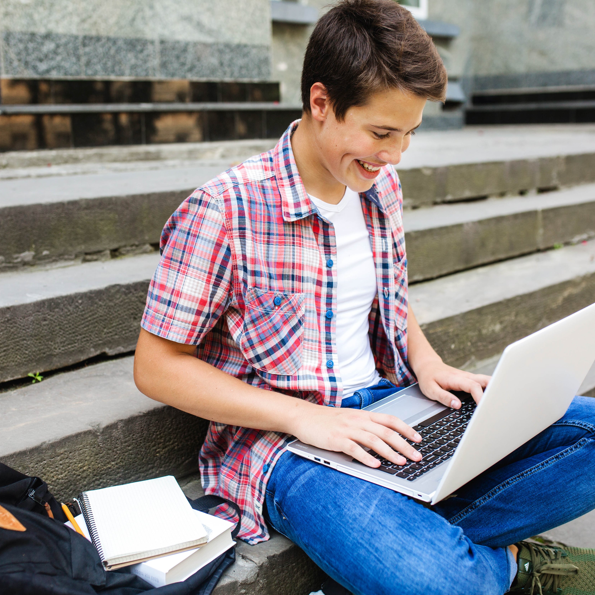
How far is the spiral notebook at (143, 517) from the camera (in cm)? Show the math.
Opposite edges: (88, 533), (190, 505)
Real span ≈ 21.6 cm
Apparent span = √((190 − 88)² + (533 − 505)²) = 106 px
Focal length ≈ 720 px
Distance = focal length × real span / apparent span = 720 × 21.6 / 106 = 146.7 cm
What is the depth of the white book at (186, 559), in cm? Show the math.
Opposite edges: (150, 583), (222, 519)
Real span ≈ 19.2 cm
Apparent span = √((222 − 150)² + (583 − 519)²) = 96 px
Distance = focal length × real span / apparent span = 720 × 19.2 / 96 = 144.0 cm
